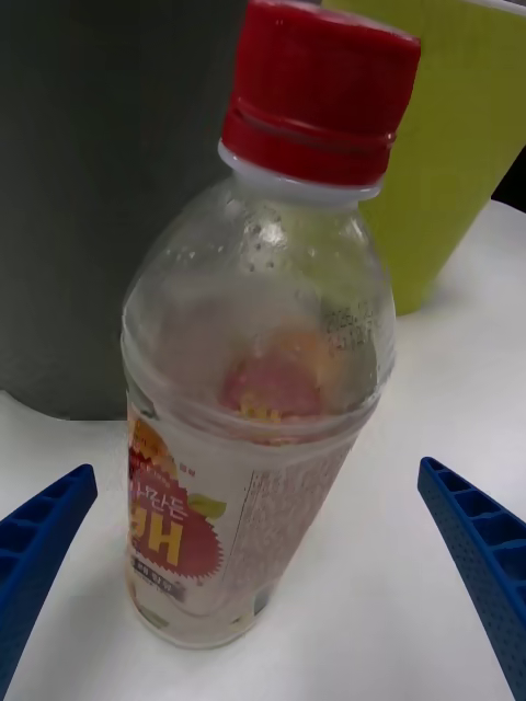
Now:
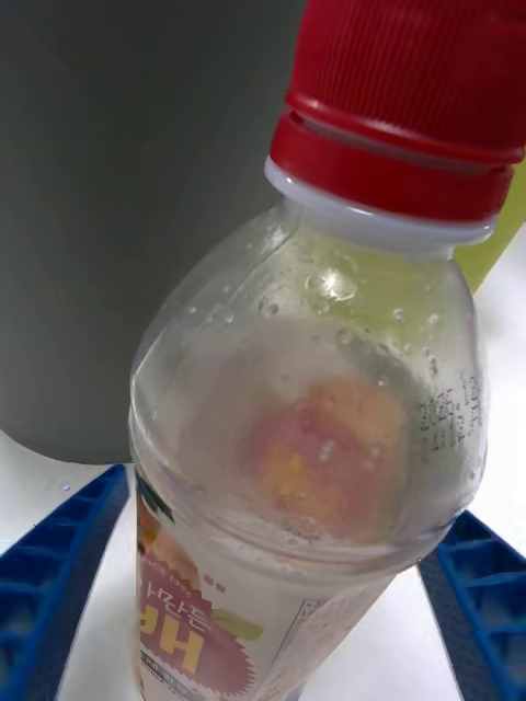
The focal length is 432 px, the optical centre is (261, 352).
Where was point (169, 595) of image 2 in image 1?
[154, 491]
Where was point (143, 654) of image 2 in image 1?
[135, 560]
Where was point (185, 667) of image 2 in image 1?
[169, 561]
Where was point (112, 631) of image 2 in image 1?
[107, 559]
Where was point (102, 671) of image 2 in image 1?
[100, 589]
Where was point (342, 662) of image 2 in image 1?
[306, 580]
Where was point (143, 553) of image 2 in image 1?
[133, 459]
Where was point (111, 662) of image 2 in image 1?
[107, 582]
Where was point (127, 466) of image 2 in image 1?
[116, 425]
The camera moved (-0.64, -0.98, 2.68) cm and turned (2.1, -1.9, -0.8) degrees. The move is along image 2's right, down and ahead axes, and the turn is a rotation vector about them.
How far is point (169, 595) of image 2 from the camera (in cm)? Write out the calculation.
Same point in image 1: (154, 491)
Lens distortion: small
Corrected for the turn = (154, 491) rotated by (-2.1, 1.9, 0.8) degrees = (166, 506)
Parallax in y = 506 − 595 = -89 px
Pixels from centre = 506 − 352 = 154 px
Depth = (focal length × move down − pixels from centre × move ahead) ÷ parallax = (432 × (-0.98) − 154 × 2.68) ÷ (-89) = (-423.36 − 412.72) ÷ (-89) = -836.08 ÷ (-89) = 9.4 cm
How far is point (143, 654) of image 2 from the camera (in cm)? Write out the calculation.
Same point in image 1: (135, 560)
Lens distortion: small
Corrected for the turn = (135, 560) rotated by (-2.1, 1.9, 0.8) degrees = (145, 576)
Parallax in y = 576 − 654 = -78 px
Pixels from centre = 576 − 352 = 224 px
Depth = (focal length × move down − pixels from centre × move ahead) ÷ parallax = (432 × (-0.98) − 224 × 2.68) ÷ (-78) = (-423.36 − 600.32) ÷ (-78) = -1023.68 ÷ (-78) = 13.1 cm
